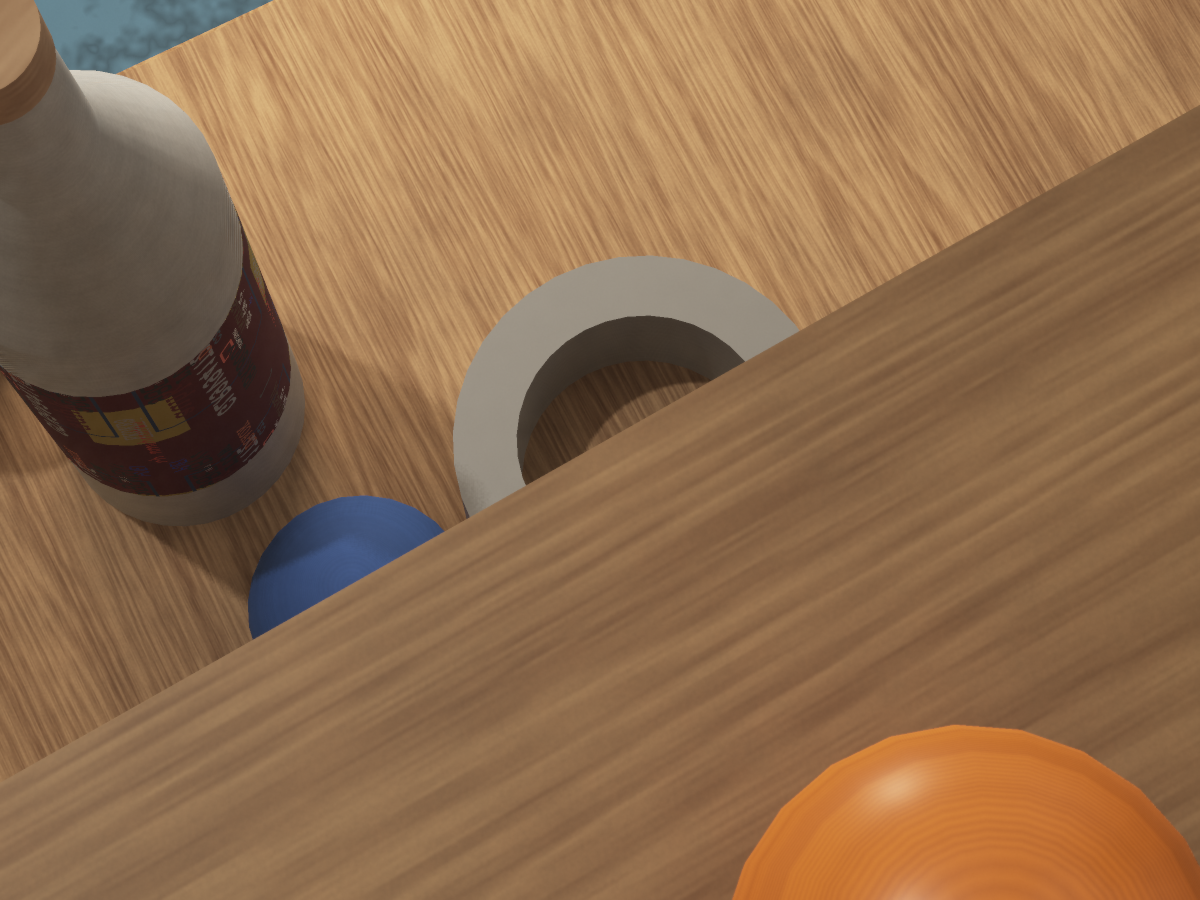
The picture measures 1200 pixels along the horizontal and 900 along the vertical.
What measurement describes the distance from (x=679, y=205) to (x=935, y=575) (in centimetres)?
47.6

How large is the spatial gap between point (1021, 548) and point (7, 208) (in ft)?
1.00

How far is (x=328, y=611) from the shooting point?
1.424 ft

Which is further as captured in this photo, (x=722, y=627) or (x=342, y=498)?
(x=342, y=498)

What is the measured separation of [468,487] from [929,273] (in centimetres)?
39.3

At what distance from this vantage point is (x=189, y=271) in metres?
0.69

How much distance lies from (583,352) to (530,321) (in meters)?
0.03

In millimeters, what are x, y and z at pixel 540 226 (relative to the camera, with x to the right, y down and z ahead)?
(-19, -71, 898)

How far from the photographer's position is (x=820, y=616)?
43.3 centimetres

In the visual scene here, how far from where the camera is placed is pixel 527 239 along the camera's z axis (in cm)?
89.7

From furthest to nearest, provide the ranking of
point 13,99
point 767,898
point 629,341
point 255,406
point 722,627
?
point 629,341, point 255,406, point 13,99, point 722,627, point 767,898

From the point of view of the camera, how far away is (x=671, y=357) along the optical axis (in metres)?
0.88

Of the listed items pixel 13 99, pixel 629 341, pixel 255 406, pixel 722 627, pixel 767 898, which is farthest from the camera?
pixel 629 341

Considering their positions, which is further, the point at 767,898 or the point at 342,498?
the point at 342,498

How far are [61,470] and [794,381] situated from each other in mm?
480

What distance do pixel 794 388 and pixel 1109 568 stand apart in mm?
56

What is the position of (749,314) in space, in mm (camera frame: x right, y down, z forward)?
(45, -40, 840)

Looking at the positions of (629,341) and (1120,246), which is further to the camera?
(629,341)

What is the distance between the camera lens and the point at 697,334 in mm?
847

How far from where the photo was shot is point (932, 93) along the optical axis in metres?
0.91

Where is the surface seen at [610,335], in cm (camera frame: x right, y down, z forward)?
(0.3, -3.5, 85.5)

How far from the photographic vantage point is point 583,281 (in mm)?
843

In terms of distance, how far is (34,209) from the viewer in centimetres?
65.2
